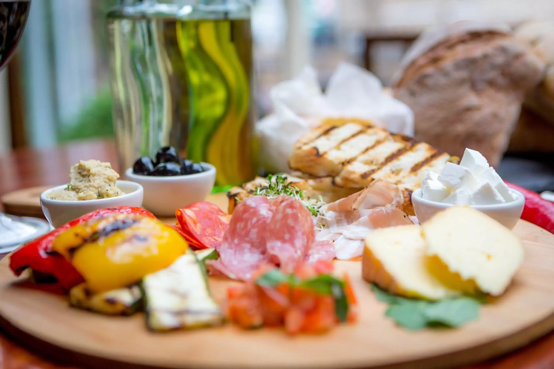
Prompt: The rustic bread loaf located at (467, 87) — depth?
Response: 34.6 inches.

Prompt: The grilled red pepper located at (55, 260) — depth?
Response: 19.5 inches.

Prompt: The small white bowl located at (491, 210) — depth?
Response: 21.2 inches.

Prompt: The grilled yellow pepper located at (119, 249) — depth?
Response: 18.7 inches.

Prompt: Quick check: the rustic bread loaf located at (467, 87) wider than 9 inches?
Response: No.

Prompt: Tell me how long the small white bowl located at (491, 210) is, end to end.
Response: 2.9 inches.

